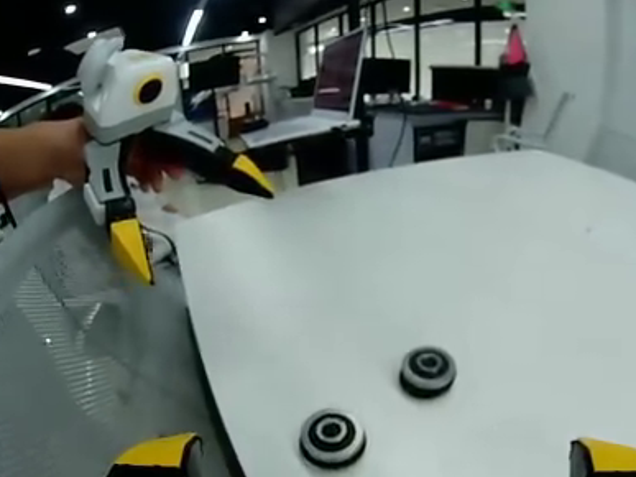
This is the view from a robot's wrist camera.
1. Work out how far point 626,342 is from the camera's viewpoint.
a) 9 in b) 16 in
a)
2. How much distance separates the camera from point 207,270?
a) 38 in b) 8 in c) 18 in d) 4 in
c)
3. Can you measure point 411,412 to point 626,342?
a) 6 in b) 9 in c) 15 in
b)
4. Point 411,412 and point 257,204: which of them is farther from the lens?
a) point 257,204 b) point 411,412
a)
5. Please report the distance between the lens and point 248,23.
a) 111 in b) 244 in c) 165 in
c)
